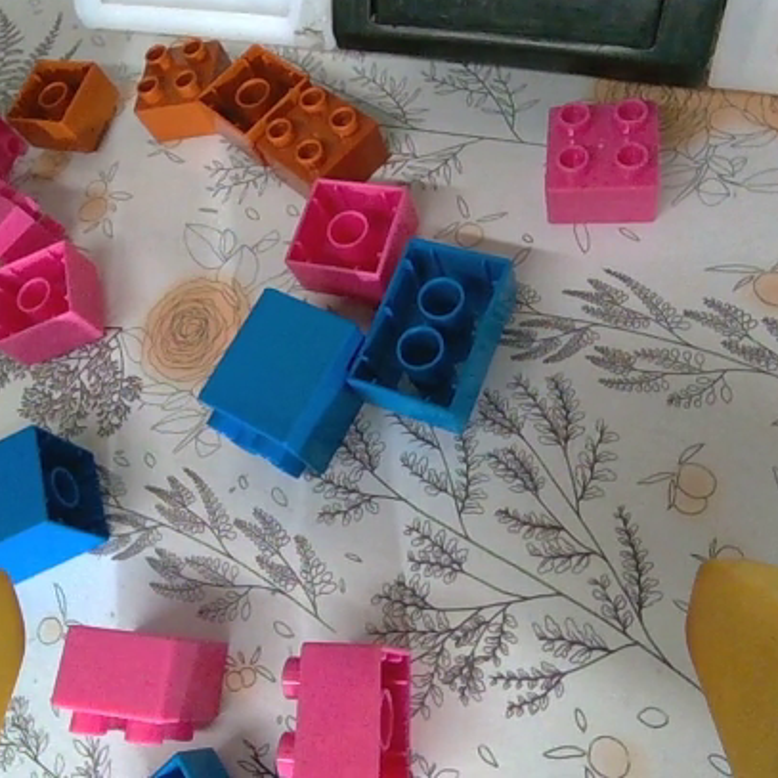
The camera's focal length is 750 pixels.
Operator: If the diamond-turned brown-orange lego at (65, 104) is dragged toward the pink brick at (601, 165), which side of the diamond-turned brown-orange lego at (65, 104) trails, left or right?
Robot: left
Operator: In a coordinate system for this image where y increases upward, would the diamond-turned brown-orange lego at (65, 104) get a lower y value than the magenta brick at (151, 687)?
Robot: no
Operator: After mirroring the image left-to-right, on which side of the gripper, right or left, would the diamond-turned brown-orange lego at (65, 104) sit?
Robot: right
Operator: Would a sideways shift to the camera's left take the gripper toward or away from the magenta brick at (151, 687)?
Robot: toward
Operator: If the pink brick at (601, 165) slid into the magenta brick at (151, 687), which way would the magenta brick at (151, 687) get knocked from the camera's view, left or right?
Robot: left
Operator: If a ripple spread out evenly in all directions from the camera, which object would it pass second, the diamond-turned brown-orange lego at (65, 104) or the magenta brick at (151, 687)?
Robot: the diamond-turned brown-orange lego
